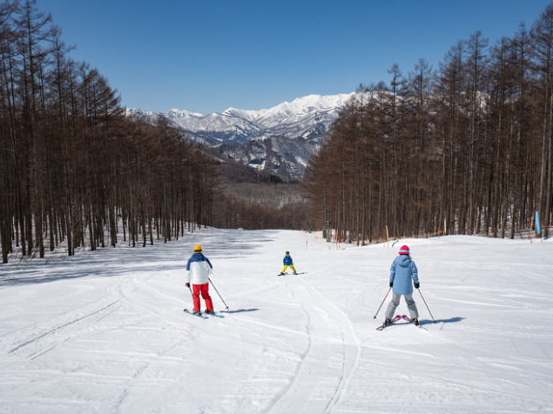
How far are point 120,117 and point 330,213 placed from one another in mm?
29651

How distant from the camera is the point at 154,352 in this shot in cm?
620

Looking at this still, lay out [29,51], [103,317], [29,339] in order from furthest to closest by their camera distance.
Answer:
[29,51], [103,317], [29,339]

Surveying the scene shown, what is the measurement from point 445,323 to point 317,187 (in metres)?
35.2

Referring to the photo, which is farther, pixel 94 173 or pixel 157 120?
pixel 157 120

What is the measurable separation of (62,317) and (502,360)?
9.86 m

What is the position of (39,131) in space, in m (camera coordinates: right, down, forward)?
(-14.40, -4.59, 19.69)

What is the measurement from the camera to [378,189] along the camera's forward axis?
1260 inches

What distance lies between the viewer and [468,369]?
5482 mm

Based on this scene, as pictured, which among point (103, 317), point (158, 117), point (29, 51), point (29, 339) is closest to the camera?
point (29, 339)

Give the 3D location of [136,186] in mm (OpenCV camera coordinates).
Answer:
(-13936, -2042, 32328)

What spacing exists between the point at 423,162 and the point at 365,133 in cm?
686

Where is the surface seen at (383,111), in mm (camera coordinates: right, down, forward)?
(8537, -7612, 26237)

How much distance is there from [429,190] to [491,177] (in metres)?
5.20

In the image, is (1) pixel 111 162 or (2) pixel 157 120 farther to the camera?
(2) pixel 157 120

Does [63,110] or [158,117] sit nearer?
[63,110]

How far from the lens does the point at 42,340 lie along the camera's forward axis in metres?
6.71

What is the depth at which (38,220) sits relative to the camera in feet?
62.6

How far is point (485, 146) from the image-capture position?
80.5 ft

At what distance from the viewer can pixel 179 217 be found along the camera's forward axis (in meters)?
44.0

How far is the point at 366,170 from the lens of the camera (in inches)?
1162

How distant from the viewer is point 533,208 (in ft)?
99.9

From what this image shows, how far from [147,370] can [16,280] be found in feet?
39.4
